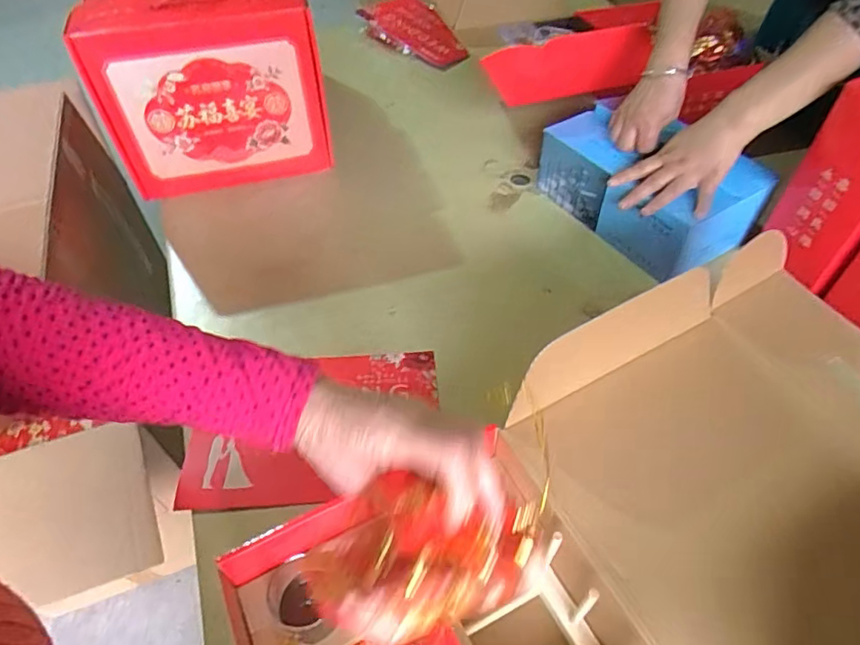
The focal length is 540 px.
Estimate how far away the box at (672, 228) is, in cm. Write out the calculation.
Opposite edges: (549, 125), (740, 244)
Actual size ≈ 34.6 cm
Apparent size = sqrt((740 - 549)^2 + (244 - 125)^2) = 225 px
Depth = focal length * actual size / apparent size = 540 * 34.6 / 225 = 83.0 cm
